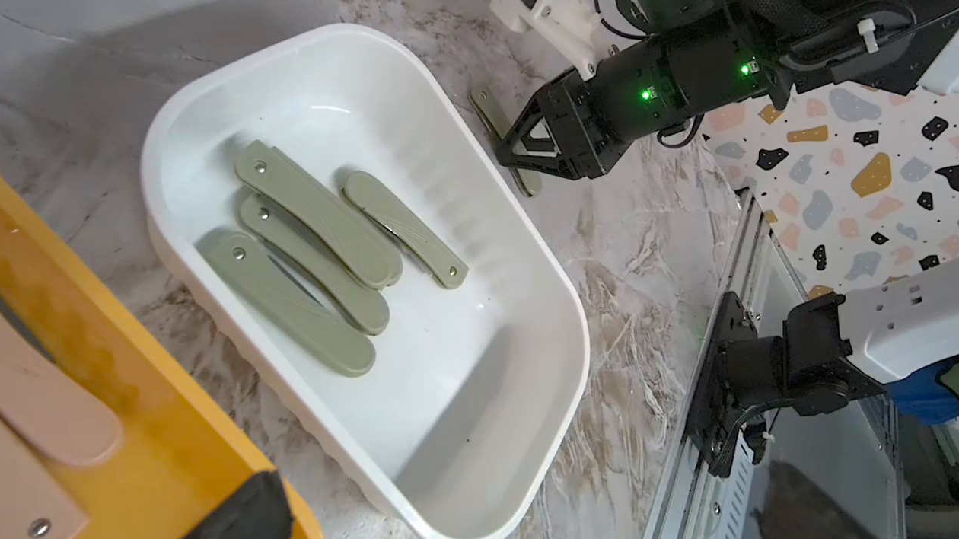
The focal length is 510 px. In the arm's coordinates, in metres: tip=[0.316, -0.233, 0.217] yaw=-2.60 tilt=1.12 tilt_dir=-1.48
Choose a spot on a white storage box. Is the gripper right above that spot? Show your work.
White storage box: at (444, 429)
Going straight down, the gripper lands at: (220, 487)
Error right in the picture ≈ 0.115 m
Error up in the picture ≈ 0.029 m
Picture right, in the arm's axes = (cos(yaw), sin(yaw)) = (cos(-2.60), sin(-2.60)) = (-0.857, -0.516)
Picture up, in the arm's axes = (-sin(yaw), cos(yaw)) = (0.516, -0.857)
Move = error right × picture right + error up × picture up = 0.115 × (-0.857, -0.516) + 0.029 × (0.516, -0.857) = (-0.084, -0.084) m
Target = tip + move = (0.316, -0.233) + (-0.084, -0.084) = (0.232, -0.317) m
Distance to move = √((-0.084)² + (-0.084)²) = 0.119 m
Lined up (within 0.02 m)? 0.119 ≥ 0.02, so no
